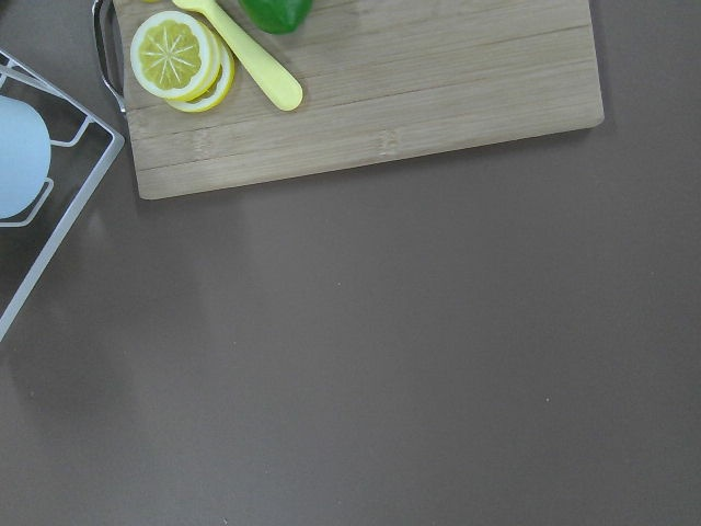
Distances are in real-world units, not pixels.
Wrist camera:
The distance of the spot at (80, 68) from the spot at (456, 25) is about 27.9 centimetres.
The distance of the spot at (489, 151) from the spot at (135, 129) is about 25.3 centimetres.
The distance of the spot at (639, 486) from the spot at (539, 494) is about 6.9 centimetres.
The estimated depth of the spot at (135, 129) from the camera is 36.6 centimetres.
